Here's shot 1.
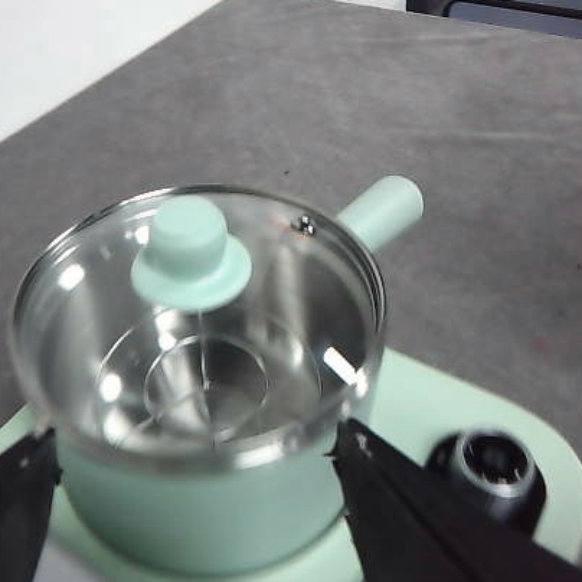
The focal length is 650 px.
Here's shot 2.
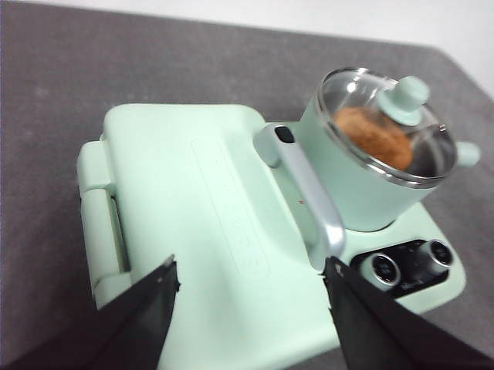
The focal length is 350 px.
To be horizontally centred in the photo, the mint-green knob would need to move left.
